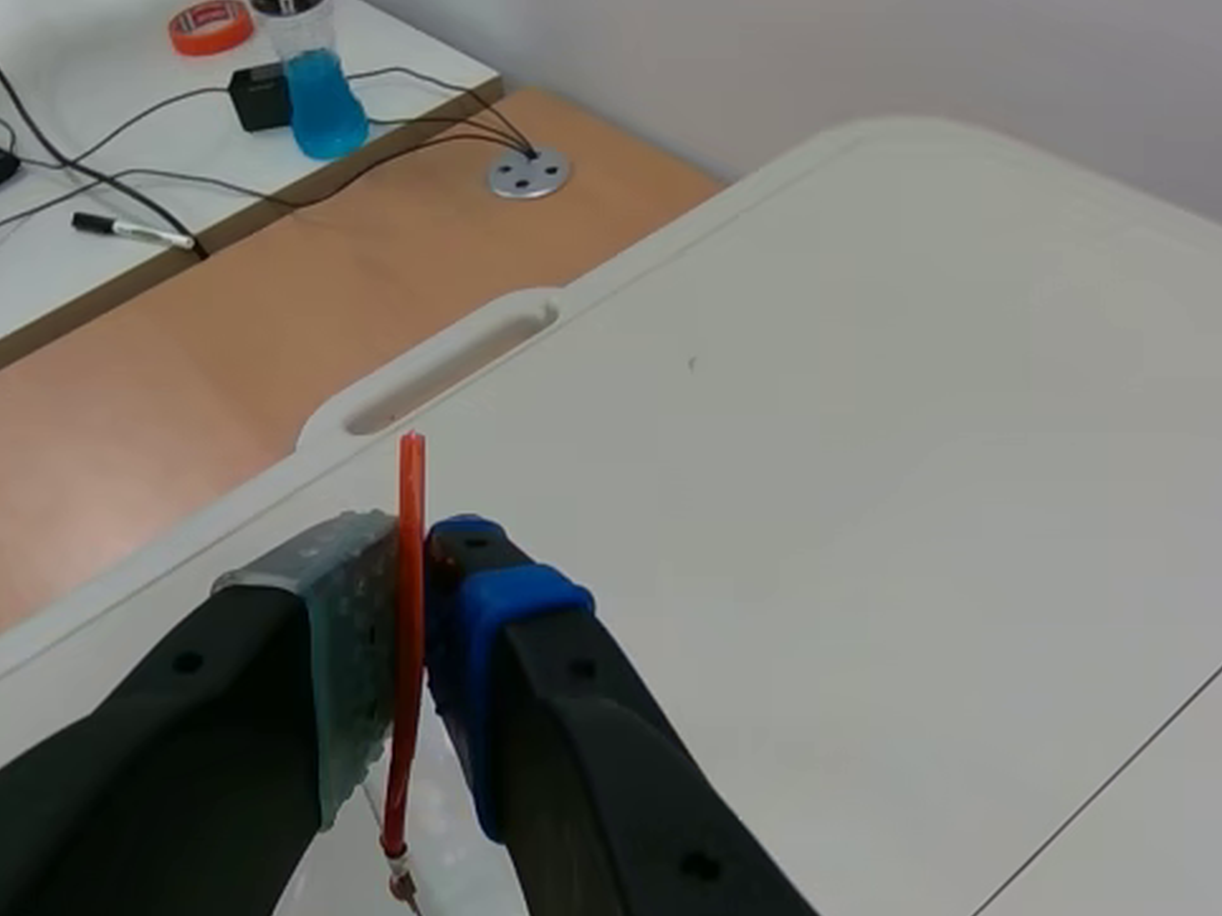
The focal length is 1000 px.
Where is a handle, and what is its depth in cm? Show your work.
Location: (413, 378)
Opposite edges: (301, 448), (558, 291)
Size in pixels = √((558 - 301)² + (448 - 291)²) = 301 px
Actual size ≈ 12.8 cm
Distance = focal length · actual size / size in pixels = 1000 · 12.8 / 301 = 42.5 cm
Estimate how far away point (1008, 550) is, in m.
0.32
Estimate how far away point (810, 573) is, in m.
0.33
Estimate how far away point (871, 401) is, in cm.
36.7
